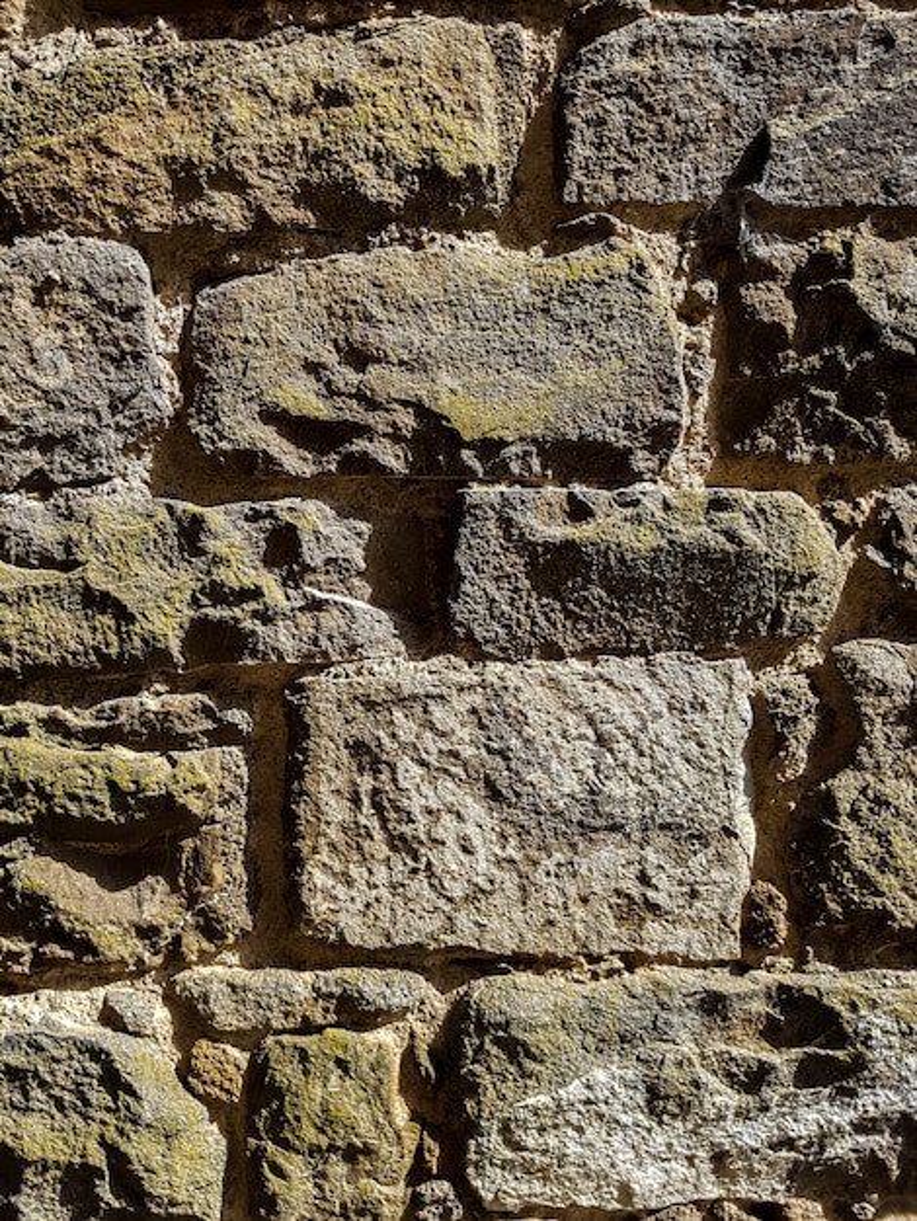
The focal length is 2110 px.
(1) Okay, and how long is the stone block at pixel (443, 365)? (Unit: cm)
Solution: around 35.0 cm
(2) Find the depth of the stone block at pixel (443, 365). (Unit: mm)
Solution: Somewhere near 1536 mm.
